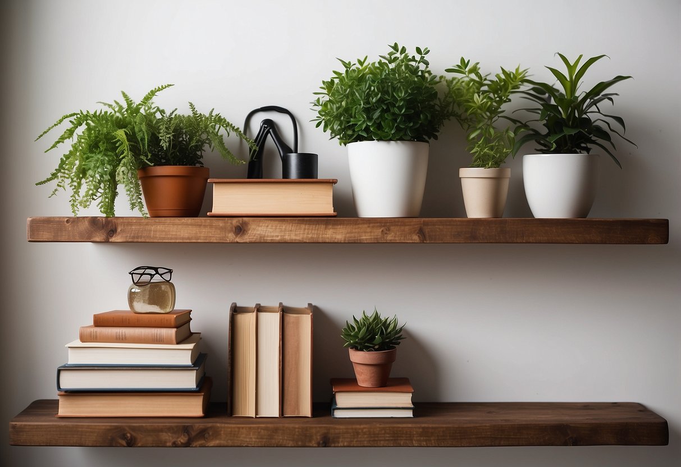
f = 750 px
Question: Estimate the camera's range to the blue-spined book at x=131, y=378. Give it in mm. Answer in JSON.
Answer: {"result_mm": 1214}

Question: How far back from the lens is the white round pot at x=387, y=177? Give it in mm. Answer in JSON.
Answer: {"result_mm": 1218}

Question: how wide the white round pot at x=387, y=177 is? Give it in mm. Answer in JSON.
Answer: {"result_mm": 124}

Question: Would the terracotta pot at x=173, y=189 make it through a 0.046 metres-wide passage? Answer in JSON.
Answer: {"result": false}

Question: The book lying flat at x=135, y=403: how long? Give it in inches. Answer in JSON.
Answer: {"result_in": 9.6}

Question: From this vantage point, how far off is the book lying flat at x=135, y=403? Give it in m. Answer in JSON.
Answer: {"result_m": 1.221}

